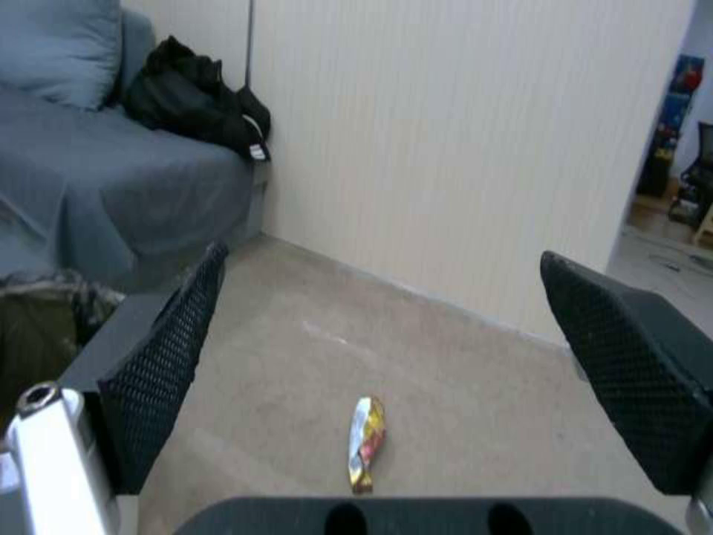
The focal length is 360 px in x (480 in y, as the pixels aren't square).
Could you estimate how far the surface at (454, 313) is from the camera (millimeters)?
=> About 1269 mm
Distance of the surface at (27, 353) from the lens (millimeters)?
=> About 468 mm
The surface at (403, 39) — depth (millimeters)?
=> About 1163 mm
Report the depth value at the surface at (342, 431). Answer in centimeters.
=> About 75.0 cm
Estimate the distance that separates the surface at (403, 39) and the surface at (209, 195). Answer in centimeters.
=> About 70.4 cm
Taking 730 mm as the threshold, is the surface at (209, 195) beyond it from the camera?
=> Yes
